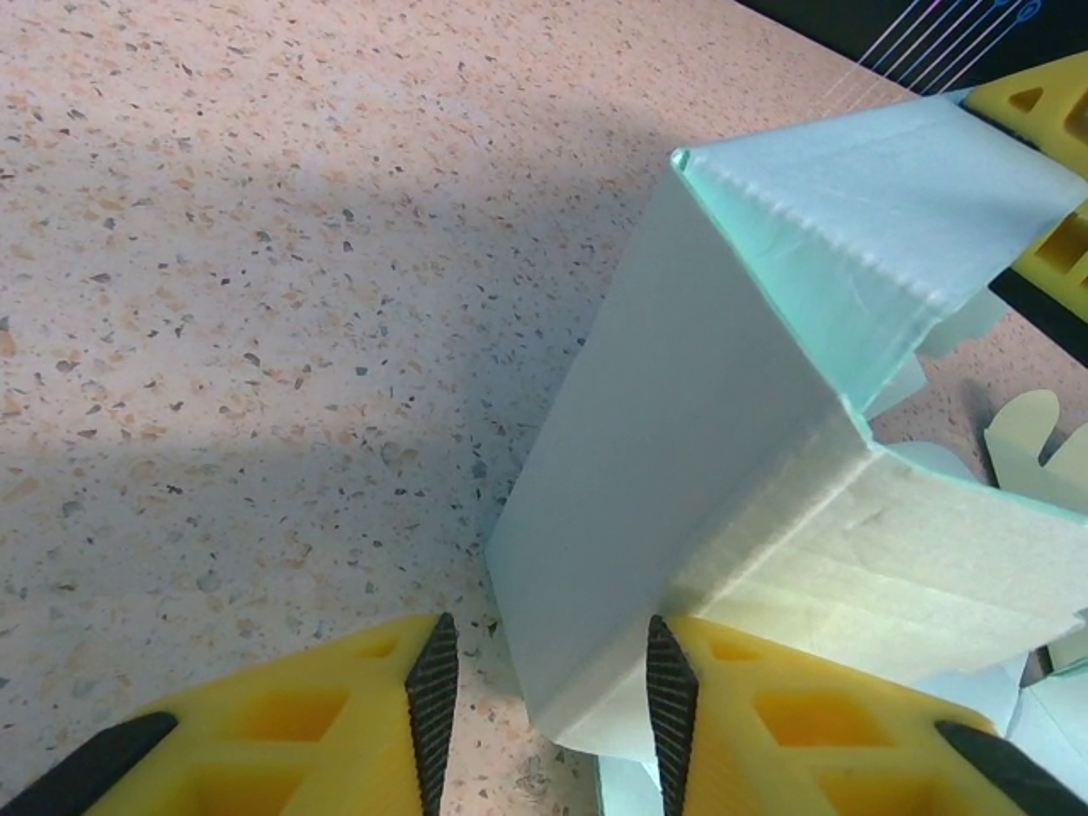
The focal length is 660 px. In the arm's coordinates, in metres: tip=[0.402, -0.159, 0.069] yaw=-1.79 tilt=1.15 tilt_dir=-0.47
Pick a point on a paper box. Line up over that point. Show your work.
Paper box: at (708, 476)
Going straight down, the gripper lands at: (415, 715)
Gap right in the picture ≈ 0.006 m
Gap up in the picture ≈ 0.015 m
Picture right, in the arm's axes = (cos(yaw), sin(yaw)) = (cos(-1.79), sin(-1.79)) = (-0.217, -0.976)
Picture up, in the arm's axes = (-sin(yaw), cos(yaw)) = (0.976, -0.217)
Move = gap right * picture right + gap up * picture up = 0.006 * (-0.217, -0.976) + 0.015 * (0.976, -0.217) = (0.013, -0.009) m
Goal = tip + move = (0.402, -0.159) + (0.013, -0.009) = (0.415, -0.168) m
Length of the move = sqrt(0.013^2 + (-0.009)^2) = 0.016 m
Lined up already (within 0.02 m)? 0.016 < 0.02, so yes
